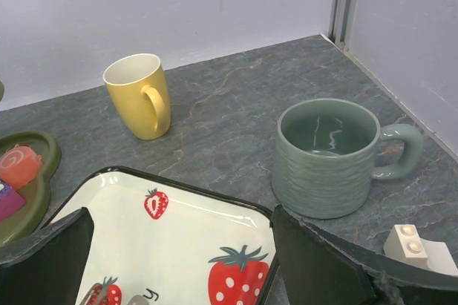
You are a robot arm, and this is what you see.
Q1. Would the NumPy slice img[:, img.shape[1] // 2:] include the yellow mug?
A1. no

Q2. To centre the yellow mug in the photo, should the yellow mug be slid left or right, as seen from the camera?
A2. right

